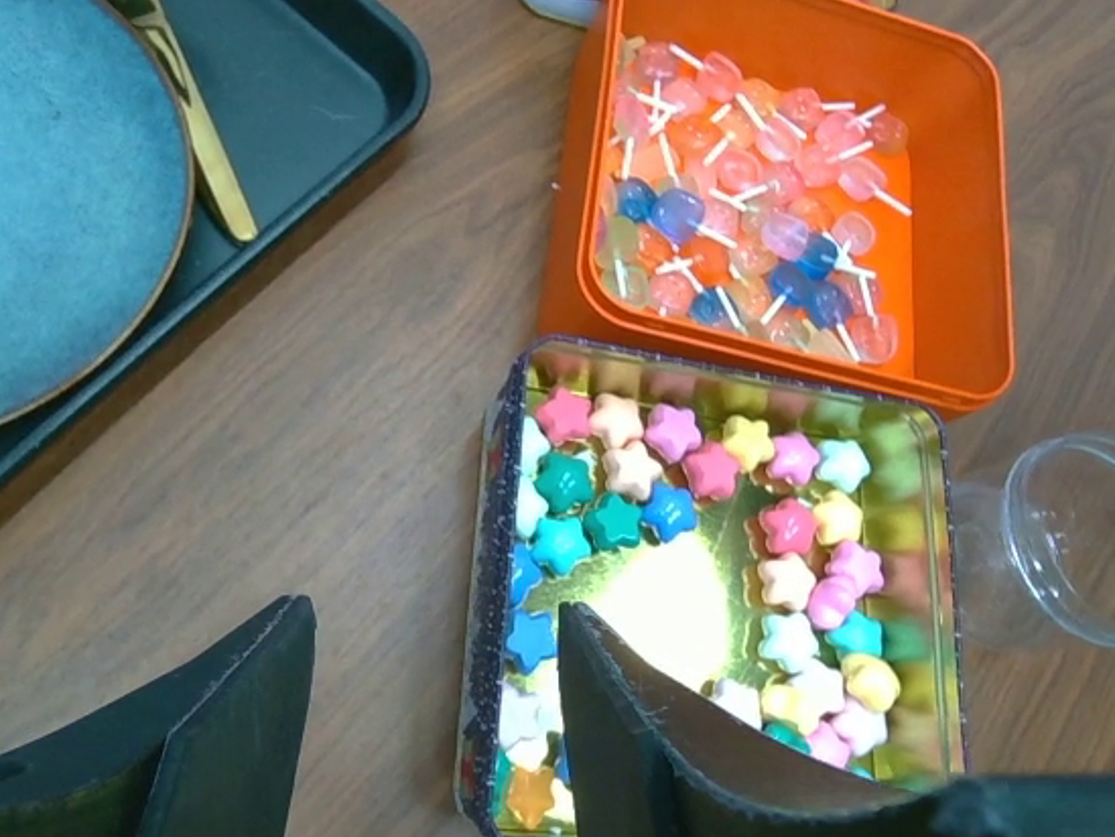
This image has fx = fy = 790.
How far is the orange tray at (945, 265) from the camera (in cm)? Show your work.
Actual span: about 19.3 cm
Edges: (566, 140), (1006, 229)
Span in the image = sqrt((1006 - 566)^2 + (229 - 140)^2) = 449 px
Depth = focal length * actual span / span in the image = 790 * 19.3 / 449 = 34.0 cm
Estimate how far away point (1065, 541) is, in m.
0.371
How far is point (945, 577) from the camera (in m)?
0.303
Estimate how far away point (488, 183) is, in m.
0.354
